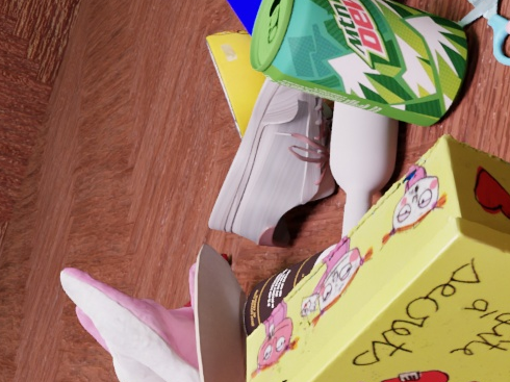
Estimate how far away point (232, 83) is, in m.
0.963
